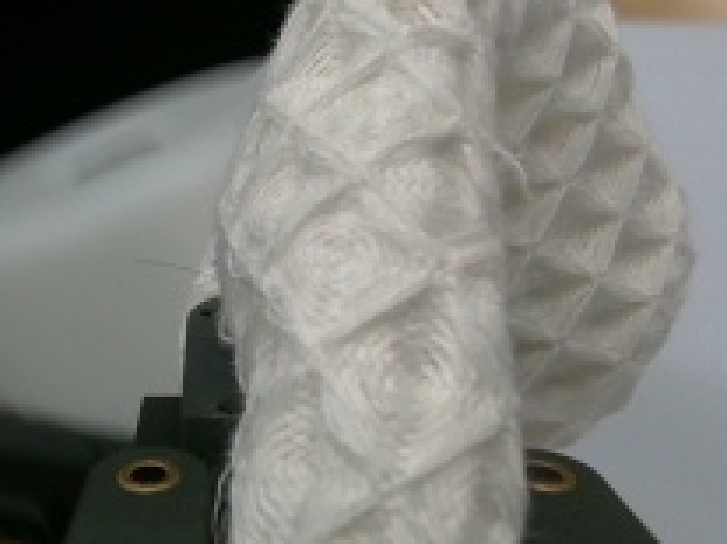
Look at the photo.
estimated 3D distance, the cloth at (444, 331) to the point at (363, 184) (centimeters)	1.6
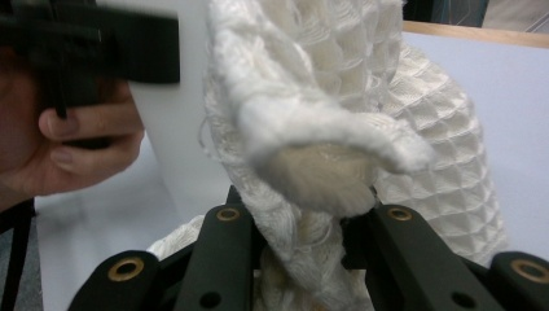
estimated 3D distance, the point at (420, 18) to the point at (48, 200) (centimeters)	149.3
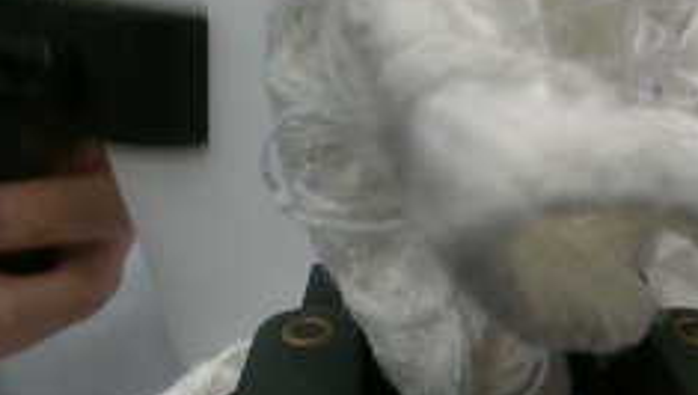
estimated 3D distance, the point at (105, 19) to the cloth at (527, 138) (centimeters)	7.2
